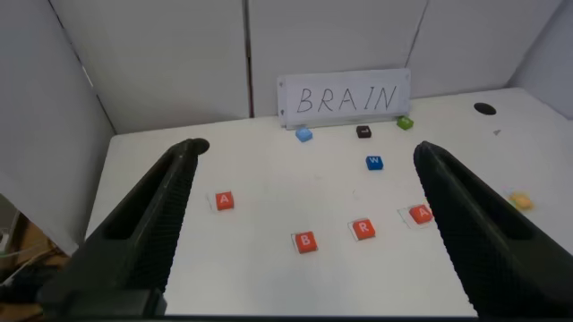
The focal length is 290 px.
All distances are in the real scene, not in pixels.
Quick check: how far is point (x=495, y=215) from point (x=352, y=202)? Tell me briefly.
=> Close to 49.9 centimetres.
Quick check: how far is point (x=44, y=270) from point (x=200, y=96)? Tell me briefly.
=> Close to 104.2 centimetres.
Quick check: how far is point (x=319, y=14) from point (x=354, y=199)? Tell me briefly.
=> Close to 39.0 centimetres.
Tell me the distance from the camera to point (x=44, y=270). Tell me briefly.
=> Somewhere near 112.2 centimetres.
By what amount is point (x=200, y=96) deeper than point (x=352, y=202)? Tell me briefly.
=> Point (x=200, y=96) is 10.5 centimetres farther back.
